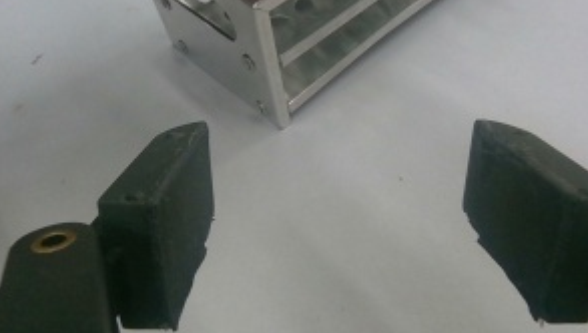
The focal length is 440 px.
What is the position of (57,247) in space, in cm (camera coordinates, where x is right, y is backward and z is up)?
(-3.7, -6.9, -1.3)

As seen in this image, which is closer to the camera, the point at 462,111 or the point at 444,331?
the point at 444,331

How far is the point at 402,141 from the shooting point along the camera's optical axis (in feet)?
0.672

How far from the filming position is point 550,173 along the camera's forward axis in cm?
7.6

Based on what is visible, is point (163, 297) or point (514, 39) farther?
point (514, 39)

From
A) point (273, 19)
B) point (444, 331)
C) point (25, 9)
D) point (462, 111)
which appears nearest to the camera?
point (444, 331)

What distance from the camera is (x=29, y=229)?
0.663ft

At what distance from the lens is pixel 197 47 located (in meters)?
0.233

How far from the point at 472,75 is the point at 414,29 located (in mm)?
47

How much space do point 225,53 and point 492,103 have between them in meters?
0.133

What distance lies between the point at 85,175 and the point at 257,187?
87mm

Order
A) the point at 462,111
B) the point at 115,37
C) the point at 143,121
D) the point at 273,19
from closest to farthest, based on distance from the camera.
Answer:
the point at 273,19, the point at 462,111, the point at 143,121, the point at 115,37

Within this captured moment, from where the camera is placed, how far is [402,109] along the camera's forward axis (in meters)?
0.216

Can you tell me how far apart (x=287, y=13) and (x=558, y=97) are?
138 mm

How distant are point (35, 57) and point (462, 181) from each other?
26.2cm

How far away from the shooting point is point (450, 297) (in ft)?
0.529

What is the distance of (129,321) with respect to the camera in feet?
0.253

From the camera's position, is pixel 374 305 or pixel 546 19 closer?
pixel 374 305

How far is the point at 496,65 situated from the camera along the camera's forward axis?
225 mm

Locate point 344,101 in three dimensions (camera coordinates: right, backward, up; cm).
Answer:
(2.6, -22.3, 3.4)

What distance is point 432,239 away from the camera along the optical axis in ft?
0.575

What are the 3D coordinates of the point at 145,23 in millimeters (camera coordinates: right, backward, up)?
(-96, -283, 93)

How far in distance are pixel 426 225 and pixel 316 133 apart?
0.227 ft
